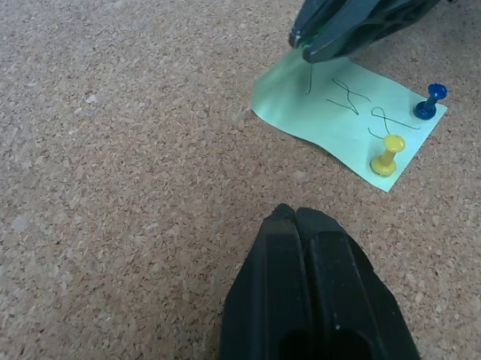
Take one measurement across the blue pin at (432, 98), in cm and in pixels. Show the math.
True span ≈ 1.4 cm
Edges: (420, 118), (441, 85)
Apparent span = √((441 − 420)² + (118 − 85)²) = 39 px
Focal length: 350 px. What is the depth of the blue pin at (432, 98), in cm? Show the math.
Distance from the camera = focal length × true span ÷ apparent span = 350 × 1.4 ÷ 39 = 12.6 cm
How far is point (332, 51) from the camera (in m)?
0.107
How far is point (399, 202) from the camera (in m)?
0.113
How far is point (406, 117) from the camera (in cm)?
13.3
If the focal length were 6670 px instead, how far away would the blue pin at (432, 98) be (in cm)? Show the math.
Distance from the camera = focal length × true span ÷ apparent span = 6670 × 1.4 ÷ 39 = 239.4 cm
